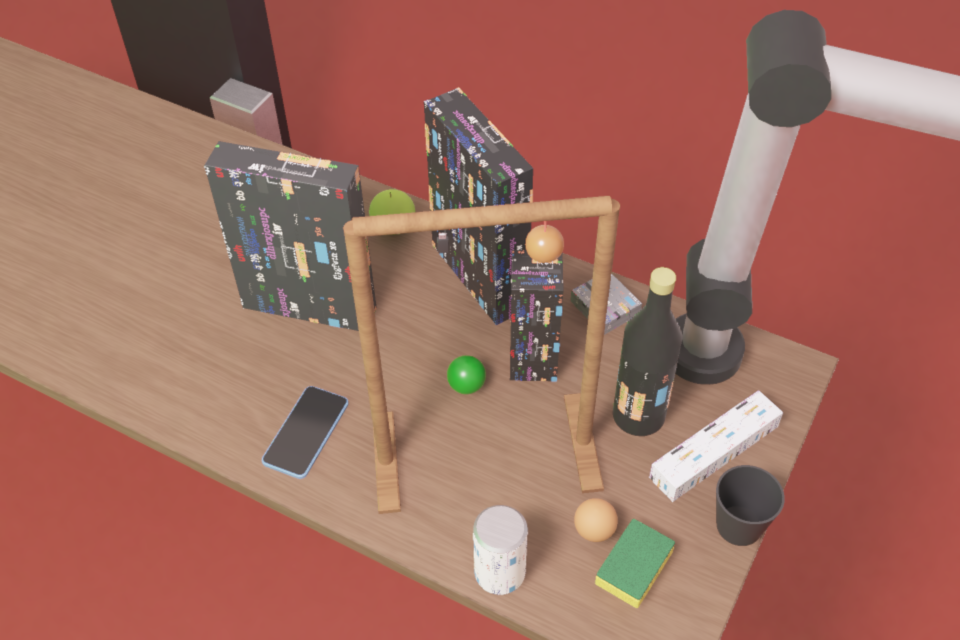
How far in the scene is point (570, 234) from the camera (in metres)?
3.074

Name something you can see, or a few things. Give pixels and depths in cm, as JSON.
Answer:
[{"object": "ball", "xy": [596, 520], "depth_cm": 145.9}, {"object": "box", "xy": [288, 230], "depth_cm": 158.2}]

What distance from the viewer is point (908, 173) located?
3210mm

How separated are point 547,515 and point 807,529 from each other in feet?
3.891

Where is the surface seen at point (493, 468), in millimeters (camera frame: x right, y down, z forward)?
(19, 207, 1571)

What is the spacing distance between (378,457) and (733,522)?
482 millimetres

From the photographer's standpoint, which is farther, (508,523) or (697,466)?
(697,466)

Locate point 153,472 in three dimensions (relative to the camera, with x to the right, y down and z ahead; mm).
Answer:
(-756, 353, 2613)

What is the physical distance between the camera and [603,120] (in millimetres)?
3364

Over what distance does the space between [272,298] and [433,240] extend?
279 mm

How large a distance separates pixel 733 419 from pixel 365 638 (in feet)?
3.650

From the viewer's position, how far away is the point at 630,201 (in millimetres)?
3151

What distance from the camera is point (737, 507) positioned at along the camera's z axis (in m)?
1.525

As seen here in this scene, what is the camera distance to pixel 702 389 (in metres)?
1.652

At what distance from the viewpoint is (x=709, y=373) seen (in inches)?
64.24

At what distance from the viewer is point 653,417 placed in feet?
5.146

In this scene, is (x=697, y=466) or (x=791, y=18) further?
(x=697, y=466)

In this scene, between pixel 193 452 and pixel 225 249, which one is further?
pixel 225 249
